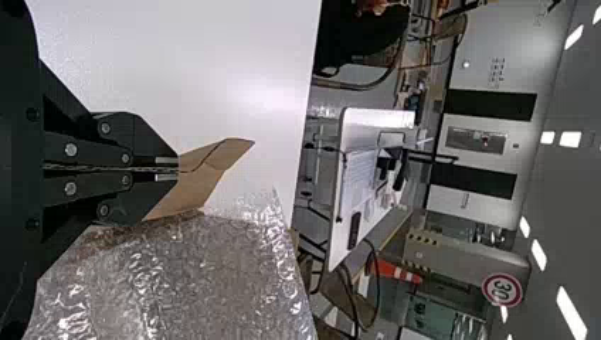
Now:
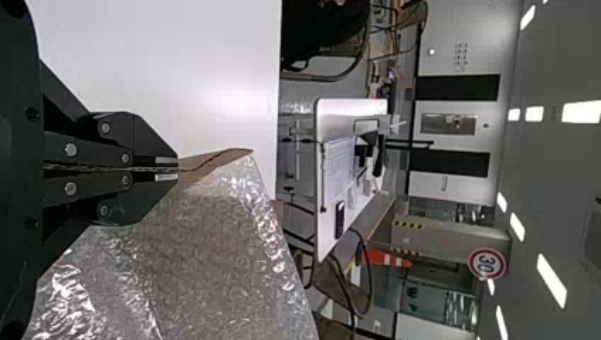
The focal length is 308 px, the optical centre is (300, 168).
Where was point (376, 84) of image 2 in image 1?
[405, 93]
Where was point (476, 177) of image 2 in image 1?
[500, 198]
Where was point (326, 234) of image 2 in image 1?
[339, 245]
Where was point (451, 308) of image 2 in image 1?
[458, 329]
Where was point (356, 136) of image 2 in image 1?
[380, 148]
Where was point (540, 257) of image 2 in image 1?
[561, 290]
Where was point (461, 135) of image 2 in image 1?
[488, 153]
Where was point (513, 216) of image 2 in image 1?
[536, 243]
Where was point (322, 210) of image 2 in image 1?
[338, 220]
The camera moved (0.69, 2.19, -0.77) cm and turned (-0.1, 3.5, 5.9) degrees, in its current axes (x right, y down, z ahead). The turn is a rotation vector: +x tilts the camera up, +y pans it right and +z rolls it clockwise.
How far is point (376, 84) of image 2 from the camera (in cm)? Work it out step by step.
Match in image 1: (405, 93)
Lens distortion: small
Corrected for the turn = (405, 93) rotated by (0.1, -3.5, -5.9) degrees = (376, 85)
Parallax in y = 85 − 84 = 1 px, too small to triangulate
Depth ≈ 462.8 cm
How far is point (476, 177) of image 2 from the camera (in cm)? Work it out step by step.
Match in image 1: (500, 198)
Lens distortion: small
Corrected for the turn = (500, 198) rotated by (0.1, -3.5, -5.9) degrees = (476, 177)
Parallax in x = 476 − 476 = 0 px, too small to triangulate
Depth ≈ 878.5 cm
